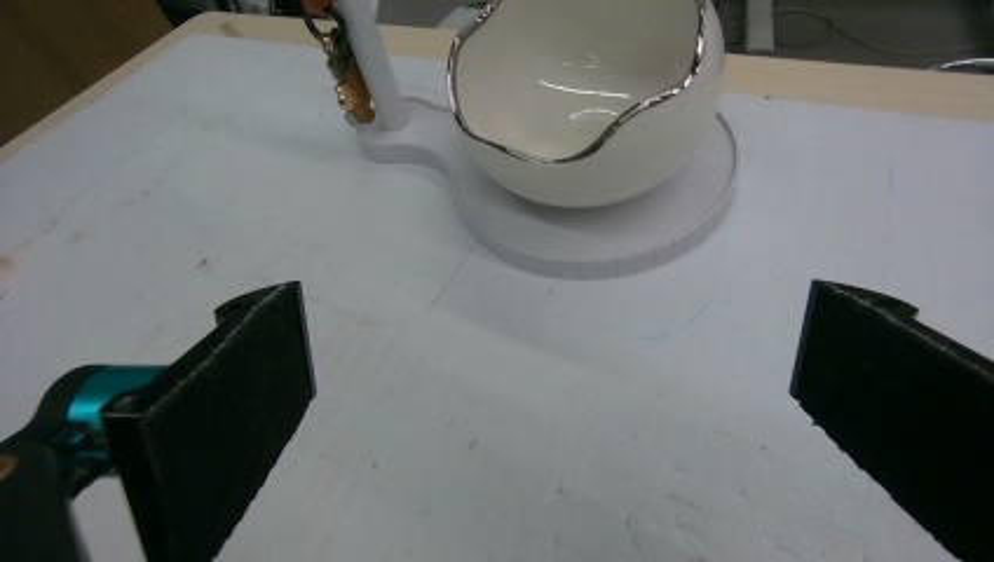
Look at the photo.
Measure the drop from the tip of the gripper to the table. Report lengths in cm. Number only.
12.5
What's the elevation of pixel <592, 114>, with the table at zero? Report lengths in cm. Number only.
3.1
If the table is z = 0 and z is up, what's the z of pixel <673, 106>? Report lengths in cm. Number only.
8.4
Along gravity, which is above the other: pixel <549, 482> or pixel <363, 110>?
pixel <363, 110>
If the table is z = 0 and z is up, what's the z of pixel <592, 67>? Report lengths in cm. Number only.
5.2
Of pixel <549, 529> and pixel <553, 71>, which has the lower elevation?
pixel <549, 529>
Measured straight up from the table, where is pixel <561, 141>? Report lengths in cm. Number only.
2.3
